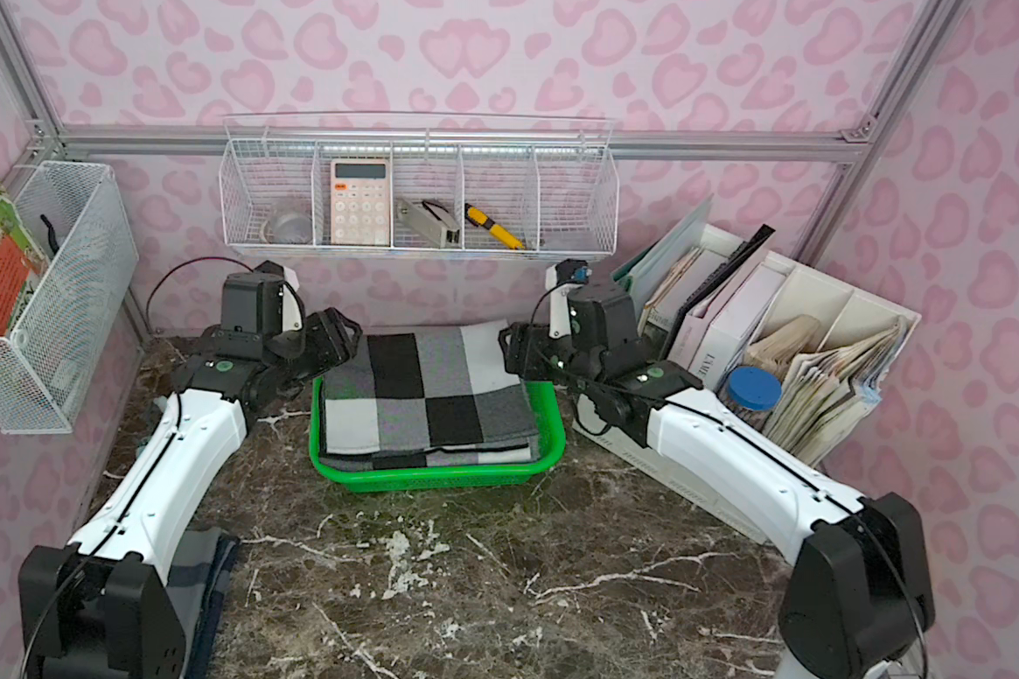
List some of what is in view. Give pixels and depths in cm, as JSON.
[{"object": "green binder folder", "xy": [640, 275], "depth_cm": 86.0}, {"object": "pink white calculator", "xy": [352, 220], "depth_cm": 97.0}]
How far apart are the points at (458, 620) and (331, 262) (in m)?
0.643
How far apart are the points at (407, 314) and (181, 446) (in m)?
0.761
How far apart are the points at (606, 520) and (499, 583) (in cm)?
19.5
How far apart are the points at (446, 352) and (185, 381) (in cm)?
50.5
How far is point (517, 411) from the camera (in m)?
0.986
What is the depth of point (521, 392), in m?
1.014
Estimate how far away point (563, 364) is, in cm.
74.9
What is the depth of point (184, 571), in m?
0.897
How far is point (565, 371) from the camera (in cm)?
75.3
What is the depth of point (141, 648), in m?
0.448
